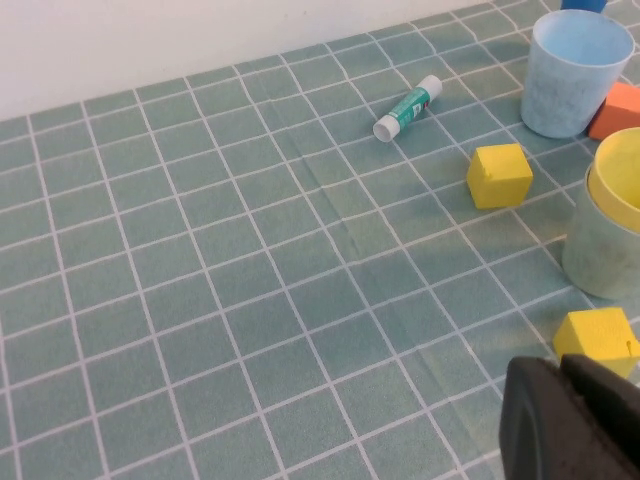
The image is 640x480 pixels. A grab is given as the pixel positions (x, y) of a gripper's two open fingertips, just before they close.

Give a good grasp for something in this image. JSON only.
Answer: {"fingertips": [[459, 171], [533, 198]]}

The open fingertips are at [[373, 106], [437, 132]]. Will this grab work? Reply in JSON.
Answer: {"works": true}

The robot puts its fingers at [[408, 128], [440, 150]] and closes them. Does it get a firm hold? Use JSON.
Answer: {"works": false, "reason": "finger_hits_object"}

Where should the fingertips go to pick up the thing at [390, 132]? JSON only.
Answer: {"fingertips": [[393, 104], [429, 123]]}

